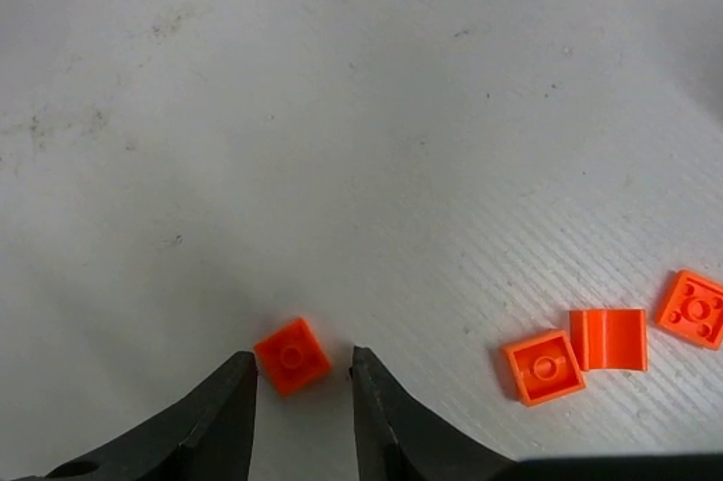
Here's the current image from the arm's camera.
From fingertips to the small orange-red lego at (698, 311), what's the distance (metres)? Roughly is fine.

0.10 m

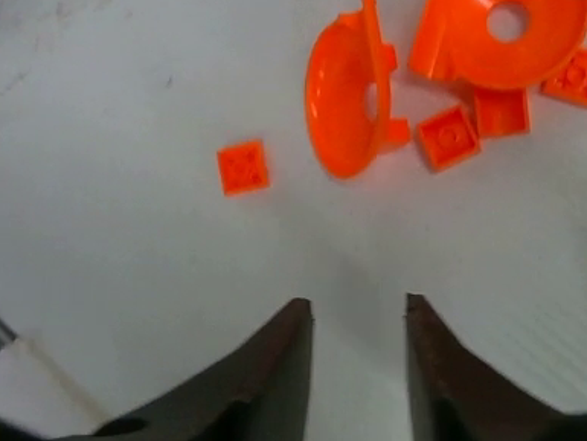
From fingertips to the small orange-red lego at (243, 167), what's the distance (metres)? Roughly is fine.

0.08 m

